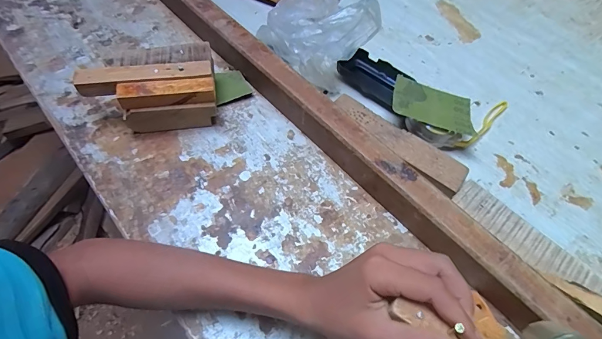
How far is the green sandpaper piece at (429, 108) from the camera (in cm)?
43.2
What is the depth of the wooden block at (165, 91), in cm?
39.5
